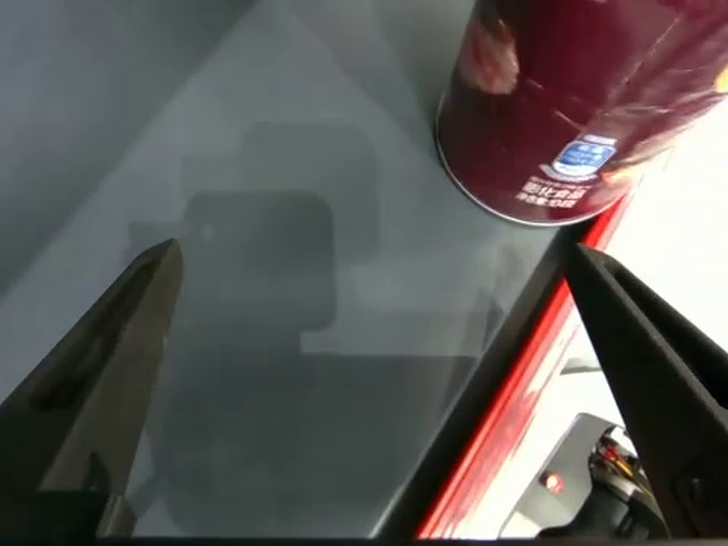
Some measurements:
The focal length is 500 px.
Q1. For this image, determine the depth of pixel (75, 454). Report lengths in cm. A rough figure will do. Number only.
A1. 7

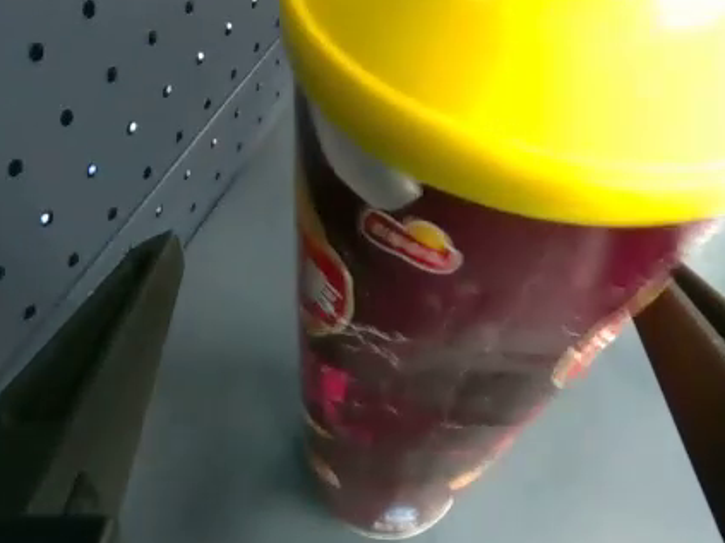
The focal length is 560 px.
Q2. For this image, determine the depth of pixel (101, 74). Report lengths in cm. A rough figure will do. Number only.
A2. 20

